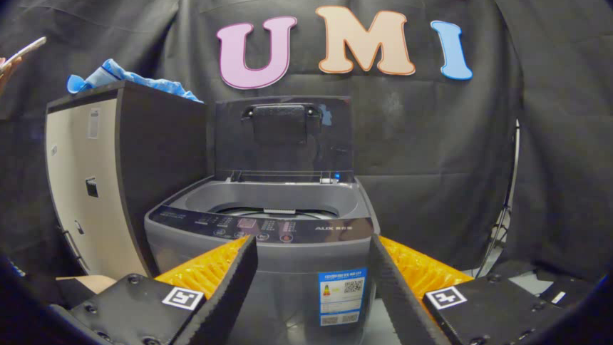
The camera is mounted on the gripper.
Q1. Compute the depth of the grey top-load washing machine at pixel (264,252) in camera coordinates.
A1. 25.3 cm

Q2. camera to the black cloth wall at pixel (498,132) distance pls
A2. 67.0 cm

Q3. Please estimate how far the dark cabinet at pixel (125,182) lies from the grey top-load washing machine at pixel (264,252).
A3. 23.4 cm

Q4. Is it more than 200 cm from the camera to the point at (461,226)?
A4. No

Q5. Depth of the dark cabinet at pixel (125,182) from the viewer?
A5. 26.9 cm

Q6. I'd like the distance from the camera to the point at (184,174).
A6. 46.2 cm

